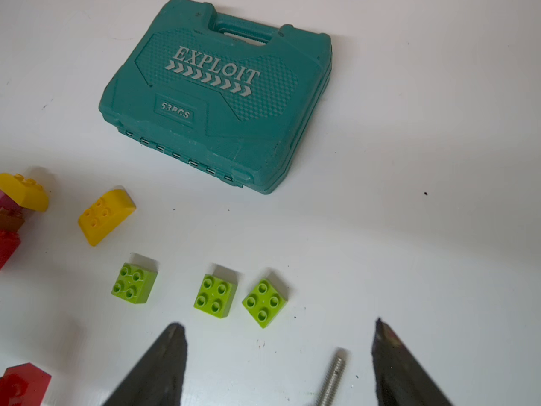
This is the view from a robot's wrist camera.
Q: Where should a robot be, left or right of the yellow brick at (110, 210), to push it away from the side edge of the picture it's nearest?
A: left
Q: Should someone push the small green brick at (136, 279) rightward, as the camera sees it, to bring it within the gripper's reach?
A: yes
